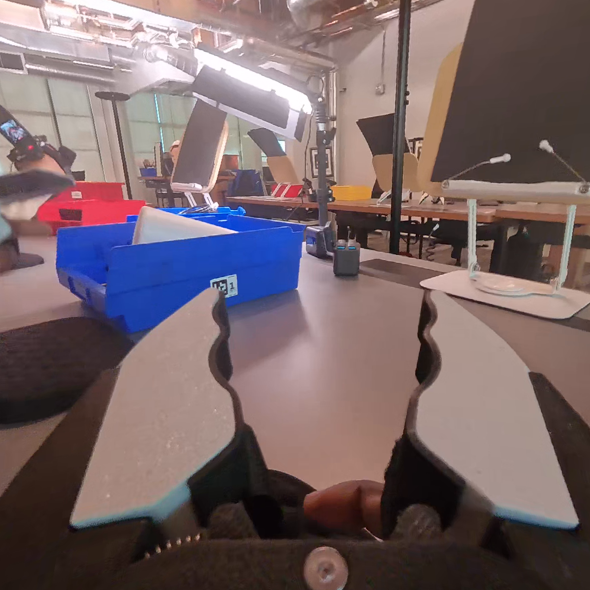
Of point (x=143, y=453) and point (x=387, y=529), the lower depth value goes to point (x=143, y=453).
Point (x=359, y=447) has a depth from the camera of 25 cm.
Comparing point (x=397, y=196) and point (x=138, y=483), the more distant object is point (x=397, y=196).
Of point (x=185, y=341) and point (x=21, y=3), the one with the larger depth is point (x=21, y=3).
The segment joining point (x=397, y=196) and point (x=359, y=447) has a length of 168 cm.
